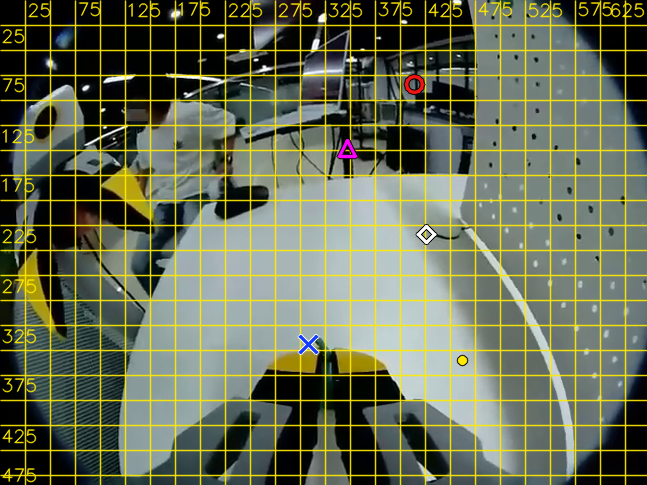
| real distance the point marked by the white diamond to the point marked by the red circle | 5377 mm. |
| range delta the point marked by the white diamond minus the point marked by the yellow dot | 119 mm. |
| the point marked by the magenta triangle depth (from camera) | 657 mm. |
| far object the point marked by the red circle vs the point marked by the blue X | The point marked by the red circle. |
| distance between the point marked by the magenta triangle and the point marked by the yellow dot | 682 mm. |
